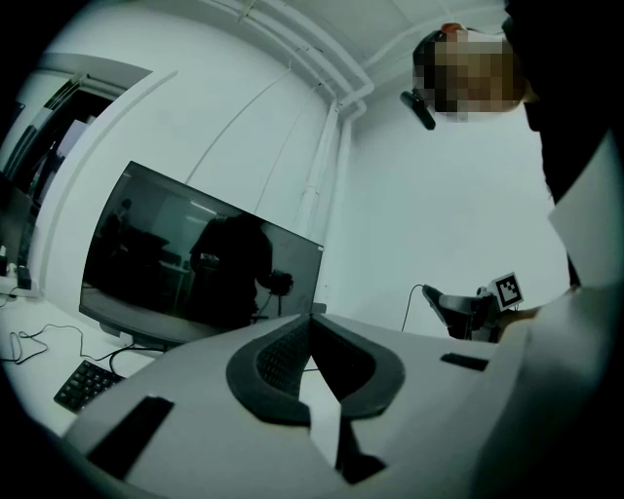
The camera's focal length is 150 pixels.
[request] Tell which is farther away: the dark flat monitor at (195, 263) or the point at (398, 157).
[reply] Farther: the point at (398, 157)
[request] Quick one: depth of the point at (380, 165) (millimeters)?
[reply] Depth: 1070 mm.
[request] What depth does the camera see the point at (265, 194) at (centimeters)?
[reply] Somewhere near 66.3 cm.
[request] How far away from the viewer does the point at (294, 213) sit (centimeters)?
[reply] The camera is 76.7 cm from the point at (294, 213).
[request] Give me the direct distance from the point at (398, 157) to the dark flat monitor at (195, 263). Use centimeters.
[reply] About 137.9 cm.
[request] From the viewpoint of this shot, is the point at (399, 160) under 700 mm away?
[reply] No.
